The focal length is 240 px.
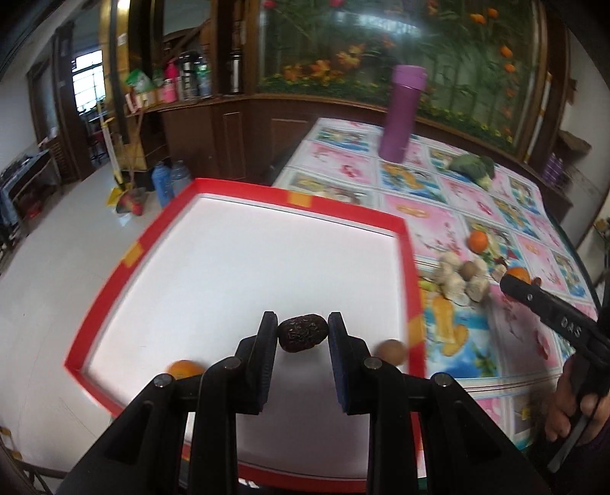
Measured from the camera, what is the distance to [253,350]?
0.280 feet

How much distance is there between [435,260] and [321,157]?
27.7 cm

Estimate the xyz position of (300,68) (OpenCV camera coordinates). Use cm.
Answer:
(-1.3, -109.7, 103.3)

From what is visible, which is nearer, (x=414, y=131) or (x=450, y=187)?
(x=450, y=187)

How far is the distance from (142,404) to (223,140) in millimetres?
1541

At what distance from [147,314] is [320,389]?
0.505 feet

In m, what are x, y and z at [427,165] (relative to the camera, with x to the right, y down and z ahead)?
(0.298, -0.219, 0.471)

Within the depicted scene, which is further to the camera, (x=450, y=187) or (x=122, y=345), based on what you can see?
(x=450, y=187)

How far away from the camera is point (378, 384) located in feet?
0.216

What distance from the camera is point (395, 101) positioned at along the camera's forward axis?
36.0 centimetres

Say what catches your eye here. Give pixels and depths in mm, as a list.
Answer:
- brown round fruit [390, 351]: 158 mm
- small orange [182, 368]: 122 mm
- red-rimmed tray [403, 228]: 249 mm
- dark wrinkled date [302, 333]: 115 mm

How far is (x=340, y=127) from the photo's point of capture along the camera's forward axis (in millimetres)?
564

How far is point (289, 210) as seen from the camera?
0.276 m

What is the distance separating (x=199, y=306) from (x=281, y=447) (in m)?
0.129

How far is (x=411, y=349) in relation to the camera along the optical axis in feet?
0.537

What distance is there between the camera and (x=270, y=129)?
1298 mm

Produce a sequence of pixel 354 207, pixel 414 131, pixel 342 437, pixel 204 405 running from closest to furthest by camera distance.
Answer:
1. pixel 204 405
2. pixel 342 437
3. pixel 354 207
4. pixel 414 131

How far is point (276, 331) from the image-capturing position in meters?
0.115
